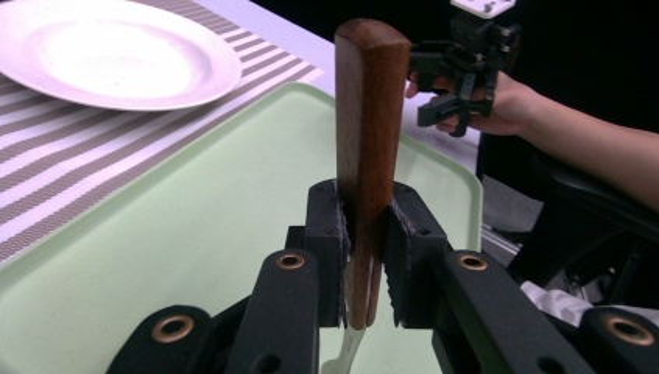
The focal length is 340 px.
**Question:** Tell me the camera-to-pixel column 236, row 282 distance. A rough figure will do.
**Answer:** Around 22 centimetres

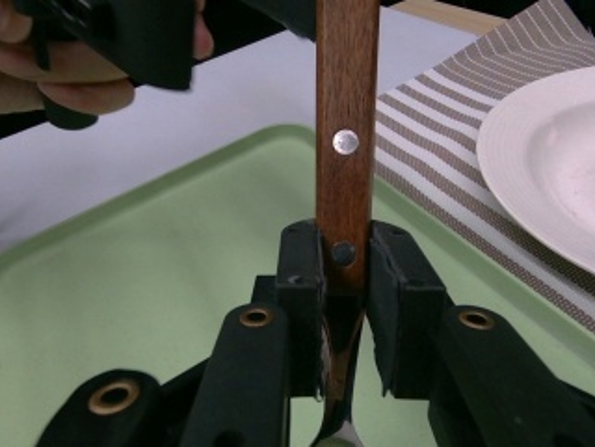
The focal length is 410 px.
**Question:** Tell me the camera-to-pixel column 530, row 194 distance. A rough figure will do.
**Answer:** Around 22 centimetres

